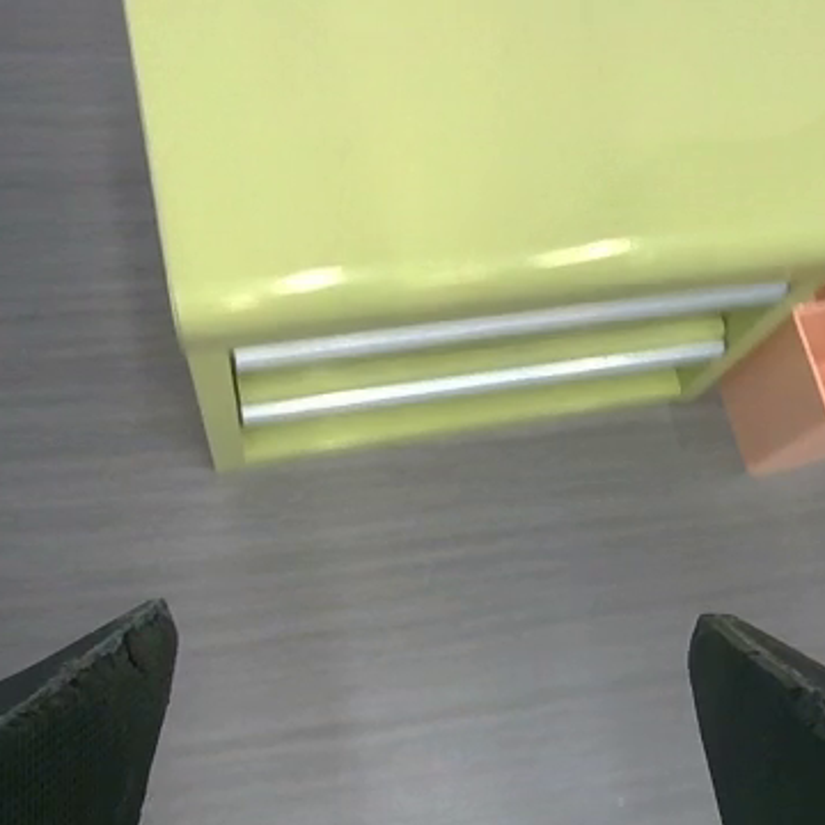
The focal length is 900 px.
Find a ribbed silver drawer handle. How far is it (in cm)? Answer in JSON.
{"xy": [411, 338], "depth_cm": 34.7}
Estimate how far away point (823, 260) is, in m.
0.36
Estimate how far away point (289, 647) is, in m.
0.45
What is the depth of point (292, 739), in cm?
43.9
